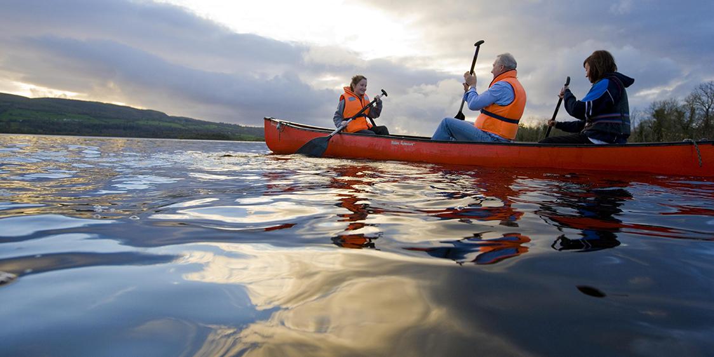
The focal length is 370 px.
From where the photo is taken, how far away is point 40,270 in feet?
5.07

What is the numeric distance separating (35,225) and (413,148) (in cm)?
723

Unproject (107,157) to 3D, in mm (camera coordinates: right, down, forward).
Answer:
(-6163, -509, 9180)

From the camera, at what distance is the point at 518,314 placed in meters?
1.13

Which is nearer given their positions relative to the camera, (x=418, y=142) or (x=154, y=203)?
(x=154, y=203)

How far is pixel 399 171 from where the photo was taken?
6.44m

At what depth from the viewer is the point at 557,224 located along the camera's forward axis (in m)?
2.45

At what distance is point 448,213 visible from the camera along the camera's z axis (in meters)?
2.80

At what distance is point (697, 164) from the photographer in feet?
20.1

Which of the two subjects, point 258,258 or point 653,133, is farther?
point 653,133

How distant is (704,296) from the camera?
131cm

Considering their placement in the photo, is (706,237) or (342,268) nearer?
(342,268)

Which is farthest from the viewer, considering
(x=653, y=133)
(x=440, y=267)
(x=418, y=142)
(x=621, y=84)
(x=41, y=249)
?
(x=653, y=133)

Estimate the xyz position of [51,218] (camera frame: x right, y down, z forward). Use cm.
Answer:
(-211, 27, 257)

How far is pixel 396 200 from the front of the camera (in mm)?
3430

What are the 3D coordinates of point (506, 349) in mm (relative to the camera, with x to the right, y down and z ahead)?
(378, 431, 940)

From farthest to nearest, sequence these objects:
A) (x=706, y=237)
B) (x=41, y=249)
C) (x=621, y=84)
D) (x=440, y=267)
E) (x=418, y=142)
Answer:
(x=418, y=142)
(x=621, y=84)
(x=706, y=237)
(x=41, y=249)
(x=440, y=267)

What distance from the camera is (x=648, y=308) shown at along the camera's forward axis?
1.20 metres

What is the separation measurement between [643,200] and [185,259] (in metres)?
4.05

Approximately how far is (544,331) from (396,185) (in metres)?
3.44

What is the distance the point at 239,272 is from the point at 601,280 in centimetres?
143

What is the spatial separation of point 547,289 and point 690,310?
1.35 feet

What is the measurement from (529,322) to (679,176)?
277 inches
